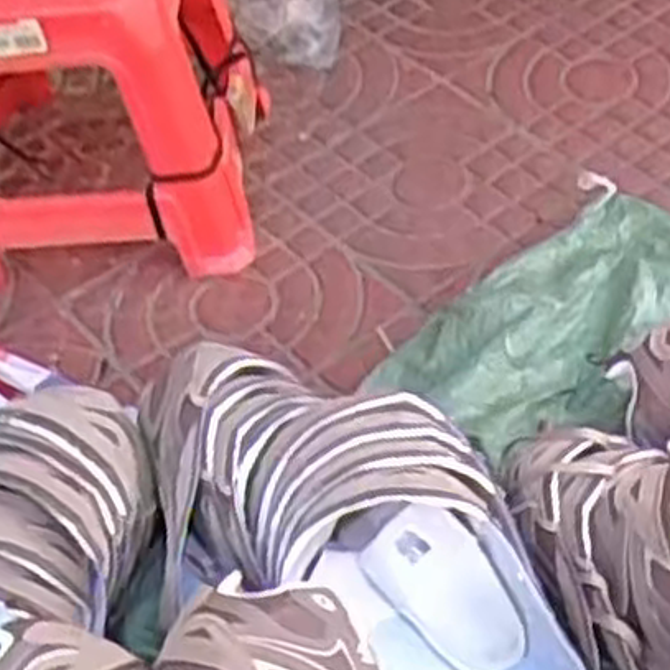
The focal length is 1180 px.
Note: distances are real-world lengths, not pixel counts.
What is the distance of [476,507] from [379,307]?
0.397m

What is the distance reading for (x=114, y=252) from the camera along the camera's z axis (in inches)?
46.01

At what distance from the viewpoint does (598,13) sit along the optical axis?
1.361 metres

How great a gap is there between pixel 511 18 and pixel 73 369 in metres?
0.634

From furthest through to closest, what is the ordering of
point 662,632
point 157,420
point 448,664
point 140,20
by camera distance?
point 140,20 > point 157,420 > point 448,664 > point 662,632

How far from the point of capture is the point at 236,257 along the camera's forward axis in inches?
45.74

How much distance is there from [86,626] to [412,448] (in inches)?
9.92

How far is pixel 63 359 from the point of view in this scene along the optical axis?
1109 mm

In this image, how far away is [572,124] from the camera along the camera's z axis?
125.6 cm

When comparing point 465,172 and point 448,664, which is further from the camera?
point 465,172

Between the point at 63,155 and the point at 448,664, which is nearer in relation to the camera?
the point at 448,664

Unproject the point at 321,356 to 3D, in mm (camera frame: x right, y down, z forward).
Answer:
(-11, 21, 1095)

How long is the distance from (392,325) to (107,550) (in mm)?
379

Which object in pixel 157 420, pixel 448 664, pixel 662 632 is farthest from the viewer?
pixel 157 420

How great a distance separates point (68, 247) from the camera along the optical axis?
1176mm

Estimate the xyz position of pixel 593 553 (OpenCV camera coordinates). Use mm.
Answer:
(172, 146, 769)

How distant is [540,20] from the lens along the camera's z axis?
1.360m

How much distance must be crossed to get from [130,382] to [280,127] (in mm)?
351

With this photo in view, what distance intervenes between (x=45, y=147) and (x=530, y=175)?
19.60 inches

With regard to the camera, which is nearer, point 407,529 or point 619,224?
point 407,529

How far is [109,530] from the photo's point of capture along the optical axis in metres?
0.840

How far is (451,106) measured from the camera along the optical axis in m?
1.285

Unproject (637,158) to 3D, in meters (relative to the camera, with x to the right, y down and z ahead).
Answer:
(0.310, -0.180, 1.214)
